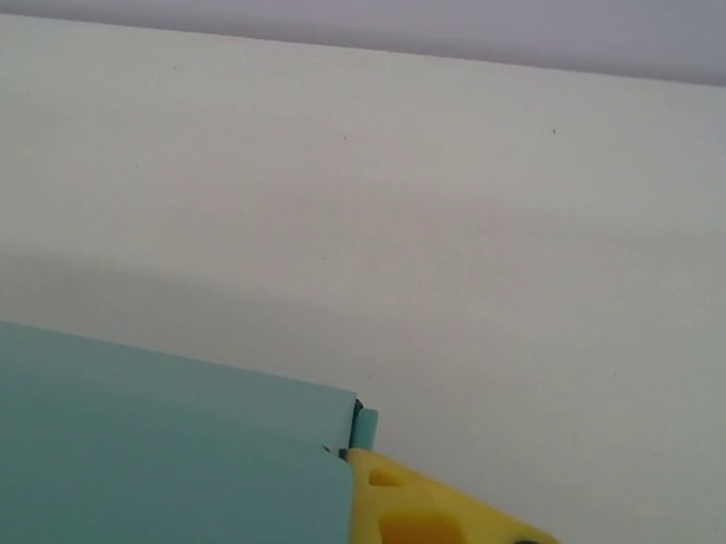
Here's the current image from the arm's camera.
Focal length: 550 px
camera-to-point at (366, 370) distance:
222 mm
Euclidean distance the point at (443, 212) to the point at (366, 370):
104 mm
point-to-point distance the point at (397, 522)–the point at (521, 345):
176 mm
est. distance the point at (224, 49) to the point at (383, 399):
287 mm
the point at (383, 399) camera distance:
214 mm
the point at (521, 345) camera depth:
237 mm
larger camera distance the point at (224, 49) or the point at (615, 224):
The point at (224, 49)
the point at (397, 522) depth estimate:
72 mm
